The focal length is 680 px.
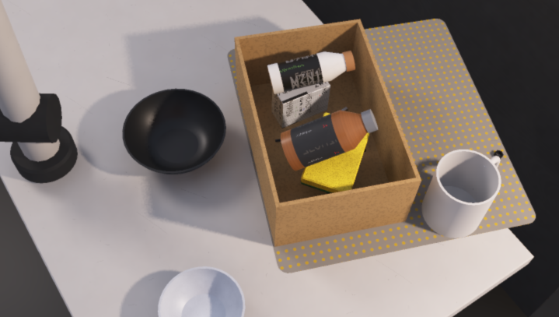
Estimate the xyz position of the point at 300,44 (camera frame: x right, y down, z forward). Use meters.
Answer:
(0.033, -0.181, 1.070)

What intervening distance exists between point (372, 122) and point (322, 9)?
108.4 centimetres

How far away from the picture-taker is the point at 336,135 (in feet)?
2.96

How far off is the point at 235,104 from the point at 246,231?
233 millimetres

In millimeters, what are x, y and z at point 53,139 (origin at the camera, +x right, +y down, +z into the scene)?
(-318, -26, 958)

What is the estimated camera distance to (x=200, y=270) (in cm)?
92.2

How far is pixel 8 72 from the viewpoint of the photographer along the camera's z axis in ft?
2.80

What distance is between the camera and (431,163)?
1061 millimetres

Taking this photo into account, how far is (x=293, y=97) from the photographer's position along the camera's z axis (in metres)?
1.04

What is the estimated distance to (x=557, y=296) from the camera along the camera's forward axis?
1752mm

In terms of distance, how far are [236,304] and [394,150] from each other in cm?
31.4

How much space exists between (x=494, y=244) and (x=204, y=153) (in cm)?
46.0

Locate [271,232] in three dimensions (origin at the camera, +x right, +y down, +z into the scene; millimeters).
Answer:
(-11, 108, 986)

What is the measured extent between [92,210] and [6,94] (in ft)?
0.71

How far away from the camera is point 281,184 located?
40.61 inches

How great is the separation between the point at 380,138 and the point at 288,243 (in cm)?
21.9

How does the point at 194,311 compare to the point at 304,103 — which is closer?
the point at 194,311

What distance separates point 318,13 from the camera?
1951 millimetres

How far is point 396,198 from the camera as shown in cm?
93.3

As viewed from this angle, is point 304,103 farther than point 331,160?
Yes
